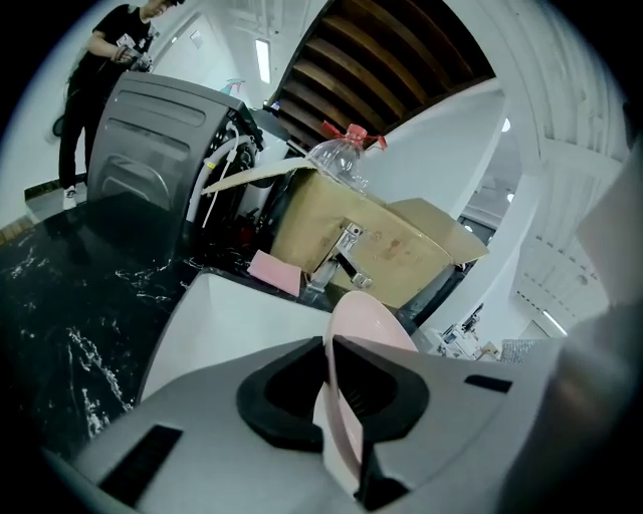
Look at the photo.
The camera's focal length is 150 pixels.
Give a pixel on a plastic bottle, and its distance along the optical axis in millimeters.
x=342, y=162, 399 mm

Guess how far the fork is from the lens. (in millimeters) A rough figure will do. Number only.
Not visible

